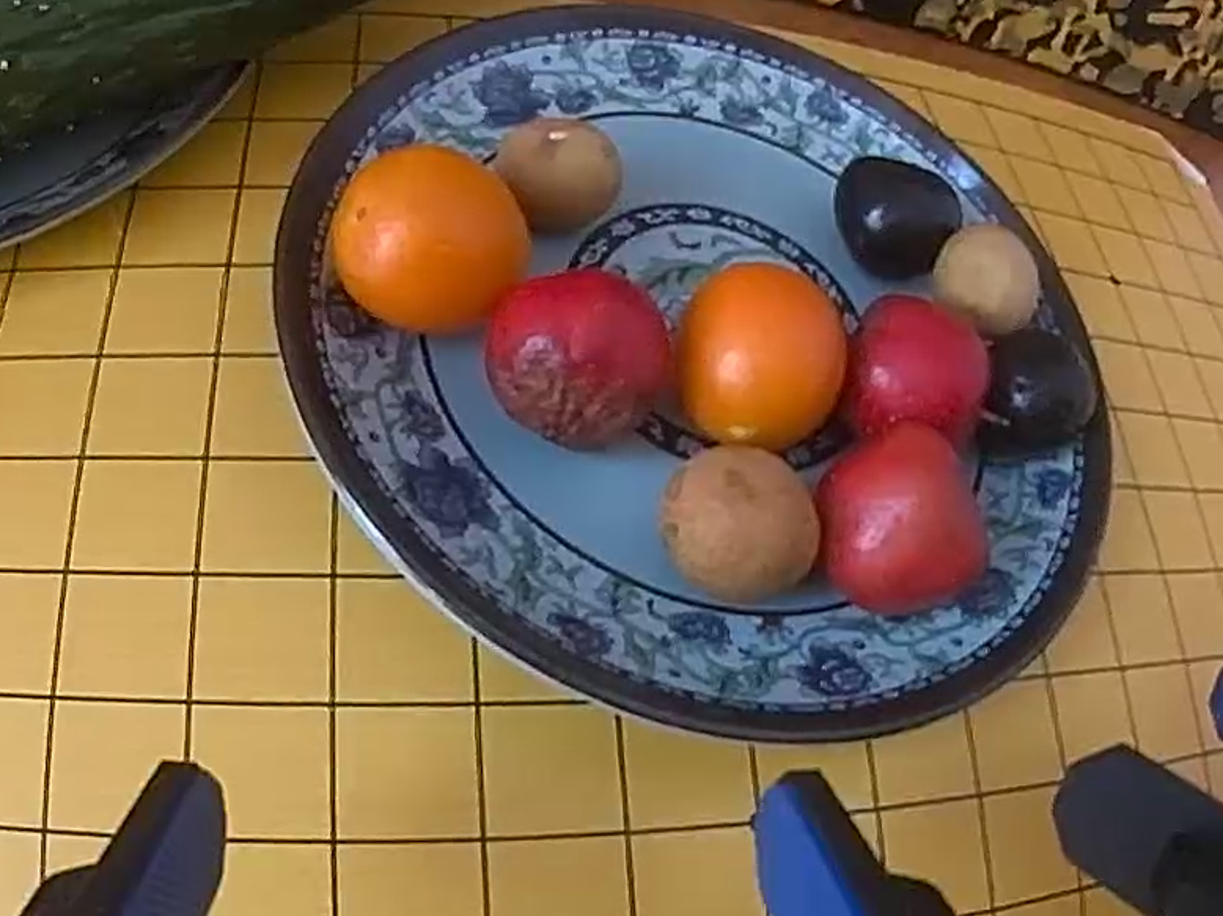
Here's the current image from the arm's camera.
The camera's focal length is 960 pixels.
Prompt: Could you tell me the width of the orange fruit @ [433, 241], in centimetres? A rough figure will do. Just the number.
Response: 3

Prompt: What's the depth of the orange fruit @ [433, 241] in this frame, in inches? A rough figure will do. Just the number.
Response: 6

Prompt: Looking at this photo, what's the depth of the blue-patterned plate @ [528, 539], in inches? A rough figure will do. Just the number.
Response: 6

